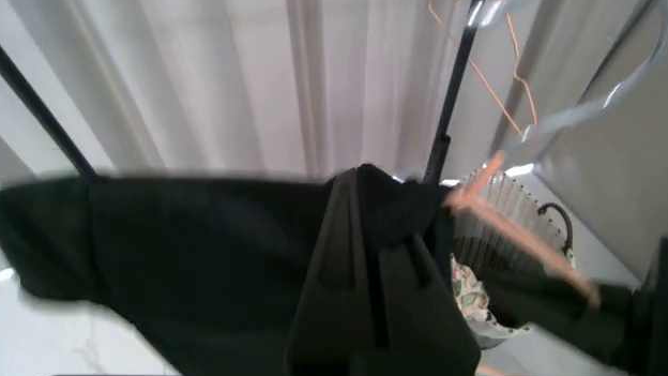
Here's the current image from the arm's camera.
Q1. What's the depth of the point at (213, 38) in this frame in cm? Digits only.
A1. 88.2

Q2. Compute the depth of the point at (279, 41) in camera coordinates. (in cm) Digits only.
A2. 92.8

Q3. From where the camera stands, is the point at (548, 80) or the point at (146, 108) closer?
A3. point at (146, 108)

